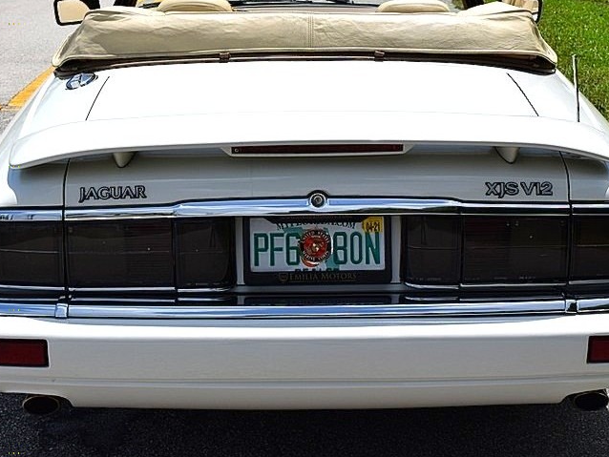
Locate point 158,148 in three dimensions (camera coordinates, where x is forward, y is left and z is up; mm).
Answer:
(2824, 364, 201)

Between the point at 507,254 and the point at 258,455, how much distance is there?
3.54ft

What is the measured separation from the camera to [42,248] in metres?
2.94

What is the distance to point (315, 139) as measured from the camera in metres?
2.82

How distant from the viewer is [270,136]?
2833mm

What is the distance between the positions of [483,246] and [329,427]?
3.37 feet

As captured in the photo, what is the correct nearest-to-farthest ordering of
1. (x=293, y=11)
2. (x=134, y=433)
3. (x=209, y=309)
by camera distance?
(x=209, y=309) < (x=134, y=433) < (x=293, y=11)

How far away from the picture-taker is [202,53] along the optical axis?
3.75 meters

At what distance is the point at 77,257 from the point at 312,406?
2.41 ft

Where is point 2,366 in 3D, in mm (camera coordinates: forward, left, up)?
(2936, 781, -358)

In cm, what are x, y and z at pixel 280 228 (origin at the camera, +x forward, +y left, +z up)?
(295, 6, 0)

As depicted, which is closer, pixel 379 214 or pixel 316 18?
pixel 379 214

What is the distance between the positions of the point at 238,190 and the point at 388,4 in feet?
6.06

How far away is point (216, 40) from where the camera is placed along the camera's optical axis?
3.81 m

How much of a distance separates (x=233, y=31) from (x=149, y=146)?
1136 mm

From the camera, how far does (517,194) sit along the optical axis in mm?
2927

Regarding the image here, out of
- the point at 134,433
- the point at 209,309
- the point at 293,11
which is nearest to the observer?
the point at 209,309

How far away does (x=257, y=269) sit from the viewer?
298 cm

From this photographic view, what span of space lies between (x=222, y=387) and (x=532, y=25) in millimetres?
1871

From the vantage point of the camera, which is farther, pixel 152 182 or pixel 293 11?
pixel 293 11

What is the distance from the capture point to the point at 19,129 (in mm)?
3532

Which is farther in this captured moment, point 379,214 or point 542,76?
point 542,76

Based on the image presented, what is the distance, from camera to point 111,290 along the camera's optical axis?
9.68 ft
